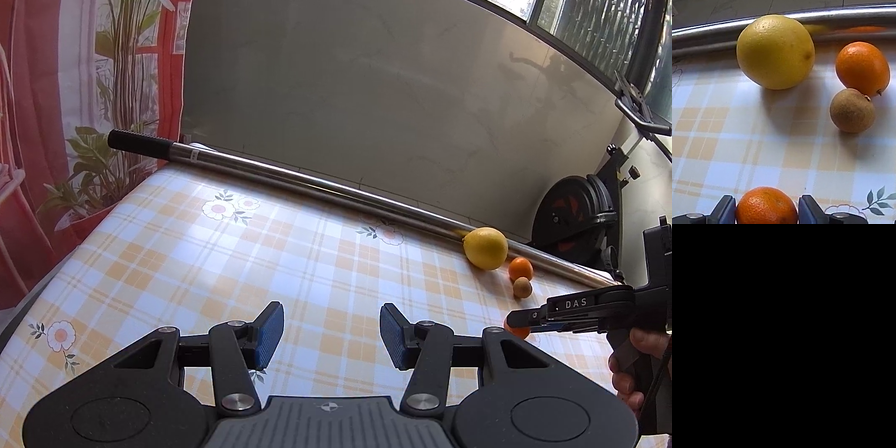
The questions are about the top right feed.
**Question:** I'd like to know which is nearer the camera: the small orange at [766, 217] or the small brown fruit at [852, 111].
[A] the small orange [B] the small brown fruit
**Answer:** [A] the small orange

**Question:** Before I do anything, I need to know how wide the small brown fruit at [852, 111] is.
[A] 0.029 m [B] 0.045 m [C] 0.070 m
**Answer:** [A] 0.029 m

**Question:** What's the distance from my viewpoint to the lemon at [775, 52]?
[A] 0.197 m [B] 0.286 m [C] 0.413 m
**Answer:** [A] 0.197 m

